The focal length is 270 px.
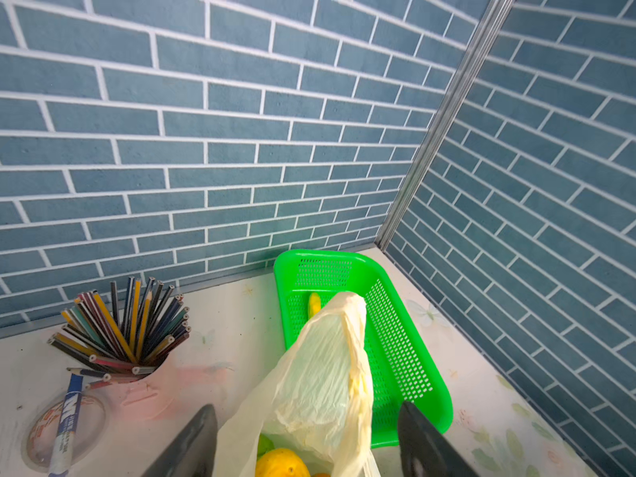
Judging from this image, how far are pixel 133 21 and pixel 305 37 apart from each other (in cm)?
23.1

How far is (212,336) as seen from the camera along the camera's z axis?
1.639ft

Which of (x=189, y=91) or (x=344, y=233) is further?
(x=344, y=233)

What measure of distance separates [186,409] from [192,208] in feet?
1.046

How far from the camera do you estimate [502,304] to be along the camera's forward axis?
667 mm

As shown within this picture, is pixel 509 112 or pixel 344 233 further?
pixel 344 233

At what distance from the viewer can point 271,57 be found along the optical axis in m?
0.424

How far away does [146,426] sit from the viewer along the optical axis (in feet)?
1.196

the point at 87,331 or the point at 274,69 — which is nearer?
the point at 87,331

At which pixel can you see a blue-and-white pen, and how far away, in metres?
(64, 419), 0.312 metres

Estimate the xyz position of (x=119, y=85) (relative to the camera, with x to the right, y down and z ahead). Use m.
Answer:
(-0.252, -0.180, 0.342)

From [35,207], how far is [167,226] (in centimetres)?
17.3

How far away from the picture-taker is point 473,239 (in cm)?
70.4

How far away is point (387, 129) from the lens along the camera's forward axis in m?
0.654

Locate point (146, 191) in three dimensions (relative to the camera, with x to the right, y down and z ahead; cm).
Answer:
(-28.3, -7.1, 43.0)

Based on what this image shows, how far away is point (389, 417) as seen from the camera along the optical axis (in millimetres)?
471

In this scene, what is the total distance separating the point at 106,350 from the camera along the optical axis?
1.049 feet

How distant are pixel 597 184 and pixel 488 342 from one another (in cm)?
39.7
